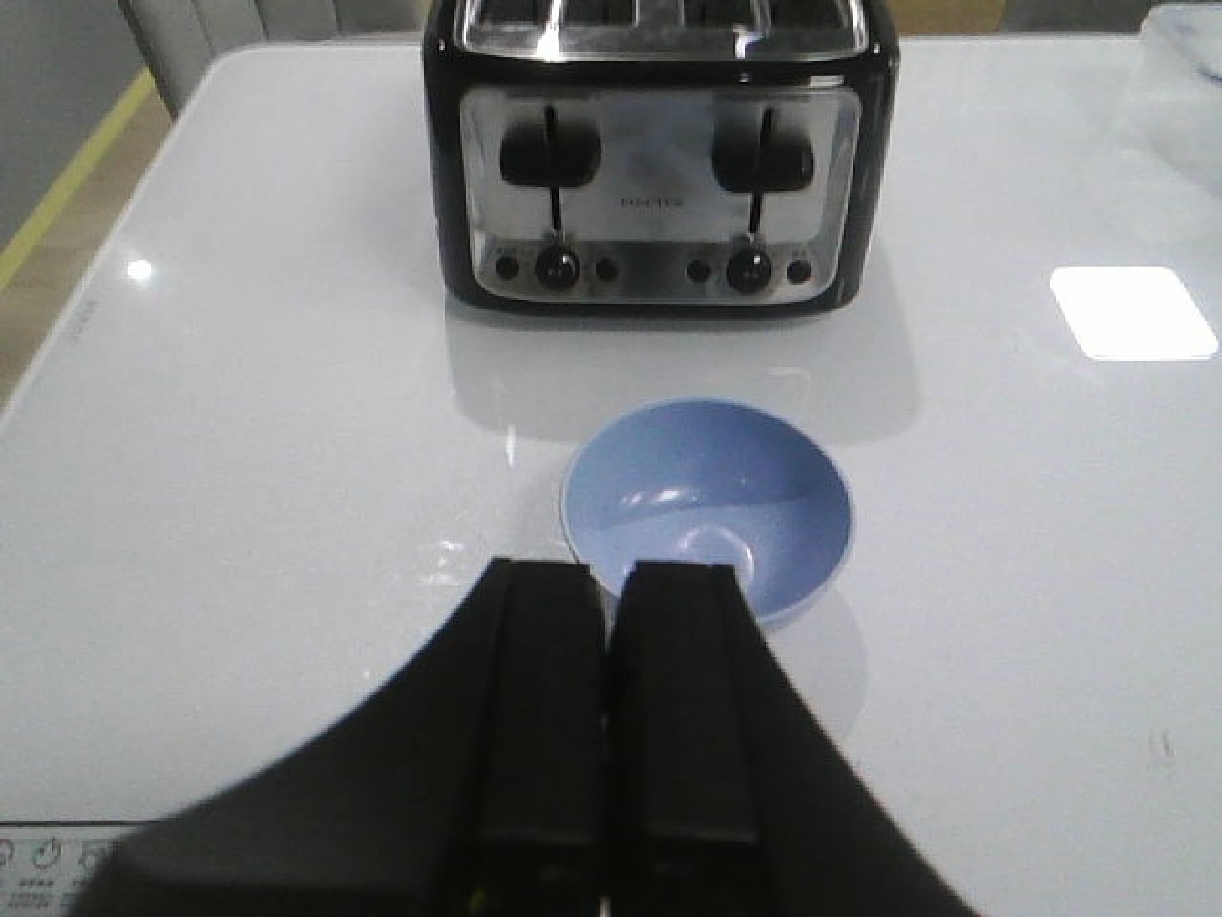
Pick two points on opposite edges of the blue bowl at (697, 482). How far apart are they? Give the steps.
Real size ≈ 13.3 cm
Edge pixels: (563, 483), (850, 525)
Size in the image = √((850 - 563)² + (525 - 483)²) = 290 px
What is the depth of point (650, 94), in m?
0.49
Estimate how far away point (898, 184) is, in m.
0.71
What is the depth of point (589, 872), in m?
0.07
